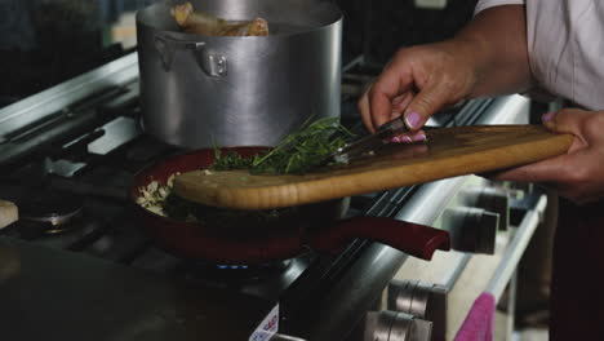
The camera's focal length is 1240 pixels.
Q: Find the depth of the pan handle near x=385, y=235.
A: 4.8 feet
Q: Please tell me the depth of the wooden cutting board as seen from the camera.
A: 4.5 feet
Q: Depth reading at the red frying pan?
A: 4.8 feet
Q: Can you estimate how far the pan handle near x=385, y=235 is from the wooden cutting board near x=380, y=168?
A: 0.4 feet
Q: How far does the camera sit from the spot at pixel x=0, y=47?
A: 6.4 feet
